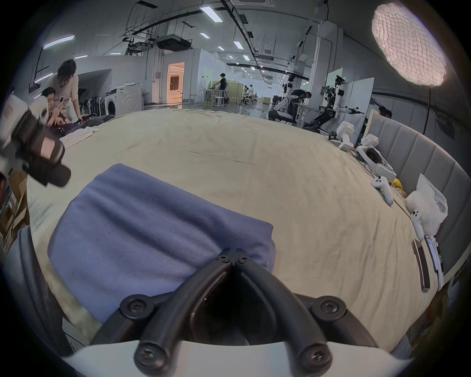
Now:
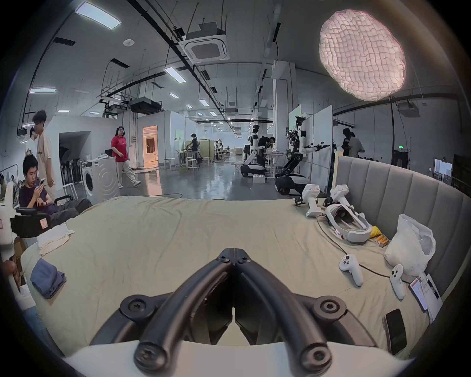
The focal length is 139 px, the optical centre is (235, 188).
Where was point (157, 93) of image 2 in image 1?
[187, 32]
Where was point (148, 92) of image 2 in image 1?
[178, 30]
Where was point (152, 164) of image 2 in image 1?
[175, 100]
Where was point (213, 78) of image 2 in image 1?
[251, 23]
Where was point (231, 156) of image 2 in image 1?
[258, 104]
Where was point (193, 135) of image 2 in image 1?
[223, 74]
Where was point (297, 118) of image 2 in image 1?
[337, 77]
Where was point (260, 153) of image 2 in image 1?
[291, 102]
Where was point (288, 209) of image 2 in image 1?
[321, 139]
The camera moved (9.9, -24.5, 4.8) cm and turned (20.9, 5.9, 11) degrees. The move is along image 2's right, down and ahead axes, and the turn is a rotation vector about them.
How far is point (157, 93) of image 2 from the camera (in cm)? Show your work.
Match in image 1: (187, 32)
Lens distortion: too large to triangulate
Estimated depth ≈ 522.5 cm
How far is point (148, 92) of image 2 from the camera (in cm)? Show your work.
Match in image 1: (178, 30)
Lens distortion: too large to triangulate
Estimated depth ≈ 491.9 cm
